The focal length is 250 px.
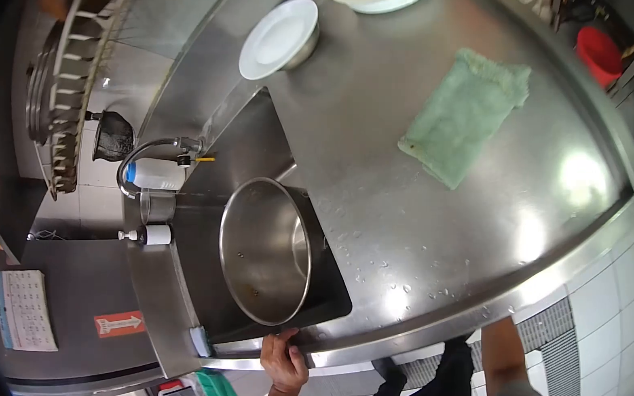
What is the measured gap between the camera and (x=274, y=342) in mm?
389

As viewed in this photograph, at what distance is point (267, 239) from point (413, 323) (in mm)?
604

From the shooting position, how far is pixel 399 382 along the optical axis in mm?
956

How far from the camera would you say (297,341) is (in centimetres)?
41.5

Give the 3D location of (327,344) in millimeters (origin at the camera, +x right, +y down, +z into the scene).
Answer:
(14, 256, 379)

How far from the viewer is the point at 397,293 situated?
0.318m

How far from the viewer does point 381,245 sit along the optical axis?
338mm

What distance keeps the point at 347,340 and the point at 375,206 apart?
0.225m

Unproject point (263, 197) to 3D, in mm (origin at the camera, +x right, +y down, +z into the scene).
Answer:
(-182, -3, 829)

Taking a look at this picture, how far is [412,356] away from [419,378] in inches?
9.49

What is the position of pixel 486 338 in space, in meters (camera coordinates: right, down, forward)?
(0.301, 0.258, 0.320)

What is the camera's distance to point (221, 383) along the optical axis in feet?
4.190

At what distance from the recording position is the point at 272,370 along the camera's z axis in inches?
14.69

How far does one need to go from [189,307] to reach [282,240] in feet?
1.384

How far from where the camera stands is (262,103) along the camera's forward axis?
1.895 feet

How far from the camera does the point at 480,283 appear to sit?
253mm
